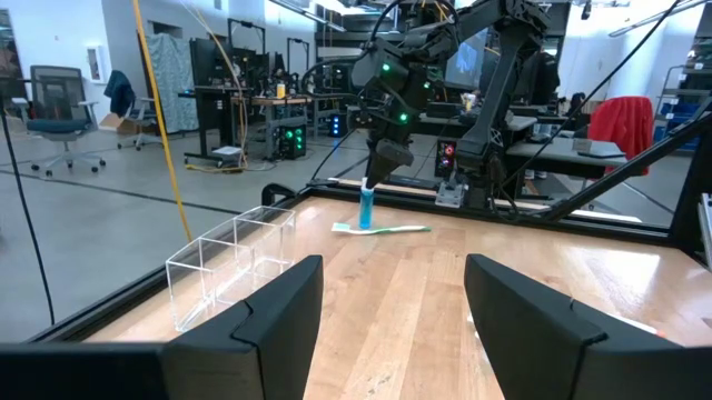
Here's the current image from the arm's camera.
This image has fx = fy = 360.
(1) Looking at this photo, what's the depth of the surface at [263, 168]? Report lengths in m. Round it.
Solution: 4.4
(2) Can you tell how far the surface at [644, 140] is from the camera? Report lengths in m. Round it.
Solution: 2.9
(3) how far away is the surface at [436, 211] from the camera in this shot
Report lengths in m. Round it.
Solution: 0.7
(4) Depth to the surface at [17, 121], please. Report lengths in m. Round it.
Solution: 3.9
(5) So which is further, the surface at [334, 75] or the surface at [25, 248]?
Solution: surface at [334, 75]
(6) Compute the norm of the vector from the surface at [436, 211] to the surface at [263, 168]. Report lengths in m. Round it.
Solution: 3.9
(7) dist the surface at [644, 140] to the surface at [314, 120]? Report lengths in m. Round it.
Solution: 4.2
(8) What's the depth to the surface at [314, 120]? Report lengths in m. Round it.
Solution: 5.7
